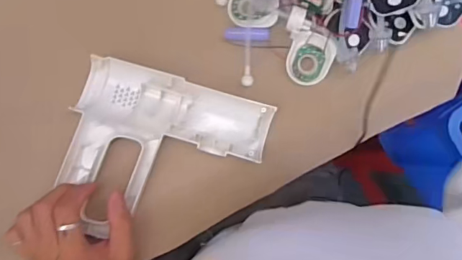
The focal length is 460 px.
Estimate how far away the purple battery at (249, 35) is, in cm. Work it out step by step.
Edges: (224, 34), (269, 35)
True size ≈ 5.1 cm
Apparent size = √((269 - 224)² + (35 - 34)²) = 45 px
Distance from the camera = focal length × true size / apparent size = 460 × 5.1 / 45 = 52.1 cm
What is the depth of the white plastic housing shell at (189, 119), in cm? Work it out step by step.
Edges: (73, 106), (261, 162)
True size ≈ 21.3 cm
Apparent size = √((261 - 73)² + (162 - 106)²) = 196 px
Distance from the camera = focal length × true size / apparent size = 460 × 21.3 / 196 = 50.0 cm
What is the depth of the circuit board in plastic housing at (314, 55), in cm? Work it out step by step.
Edges: (310, 31), (310, 85)
True size ≈ 6.1 cm
Apparent size = 85 - 31 = 54 px
Distance from the camera = focal length × true size / apparent size = 460 × 6.1 / 54 = 52.0 cm
